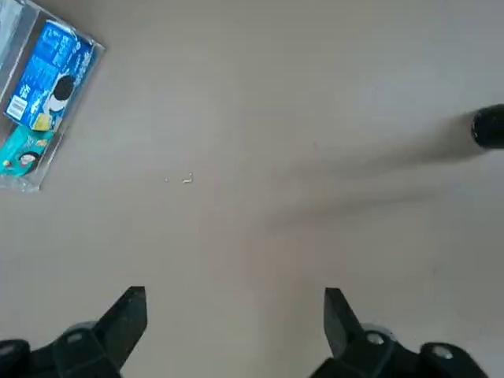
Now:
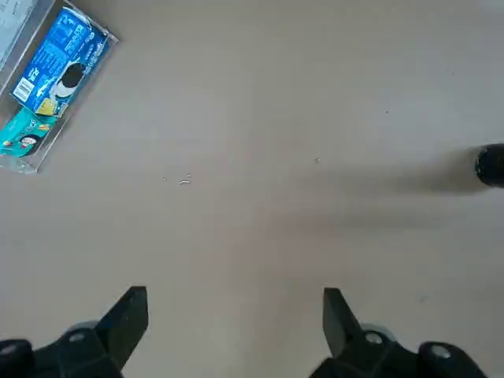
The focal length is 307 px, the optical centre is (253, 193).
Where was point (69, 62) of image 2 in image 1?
[59, 75]
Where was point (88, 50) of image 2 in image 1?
[76, 61]
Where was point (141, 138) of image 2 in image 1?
[139, 142]
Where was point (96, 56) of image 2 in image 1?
[84, 66]
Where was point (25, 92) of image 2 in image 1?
[19, 110]
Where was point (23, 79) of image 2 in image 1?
[15, 96]
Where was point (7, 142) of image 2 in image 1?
[7, 162]
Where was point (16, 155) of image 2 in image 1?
[17, 174]
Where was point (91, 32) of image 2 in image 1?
[77, 42]
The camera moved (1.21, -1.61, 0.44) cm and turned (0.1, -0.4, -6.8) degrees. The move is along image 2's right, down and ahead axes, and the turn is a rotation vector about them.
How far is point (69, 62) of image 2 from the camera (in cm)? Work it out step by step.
Match in image 1: (59, 75)
Lens distortion: small
Corrected for the turn = (59, 75) rotated by (-0.1, 0.4, 6.8) degrees = (77, 54)
Shift in x = 77 - 69 = 8 px, too small to triangulate
Estimated depth: about 52.3 cm
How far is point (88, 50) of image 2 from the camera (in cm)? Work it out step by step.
Match in image 1: (76, 61)
Lens distortion: small
Corrected for the turn = (76, 61) rotated by (-0.1, 0.4, 6.8) degrees = (96, 42)
Shift in x = 96 - 88 = 8 px, too small to triangulate
Estimated depth: about 53.6 cm
